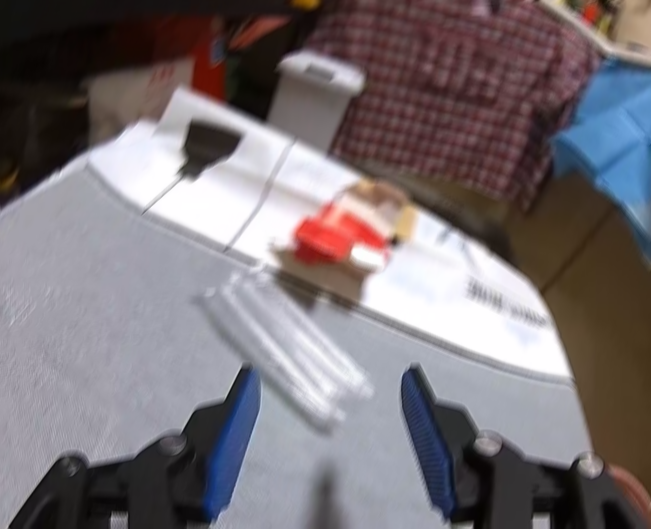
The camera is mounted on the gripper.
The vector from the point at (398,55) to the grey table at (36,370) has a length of 101.1 cm.
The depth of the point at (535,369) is 25.0 cm.
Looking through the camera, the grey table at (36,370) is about 12.1 cm away.
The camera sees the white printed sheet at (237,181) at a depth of 28.3 cm.
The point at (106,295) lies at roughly 16.9 cm from the camera.
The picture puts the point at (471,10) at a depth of 73.5 cm.
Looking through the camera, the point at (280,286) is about 22.7 cm away.
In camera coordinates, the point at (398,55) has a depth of 85.4 cm.
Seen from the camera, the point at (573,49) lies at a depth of 70.0 cm.
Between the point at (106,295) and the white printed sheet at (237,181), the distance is 14.8 cm.
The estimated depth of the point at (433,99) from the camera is 90.7 cm.
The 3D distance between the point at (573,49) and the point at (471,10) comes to 31.2 cm.
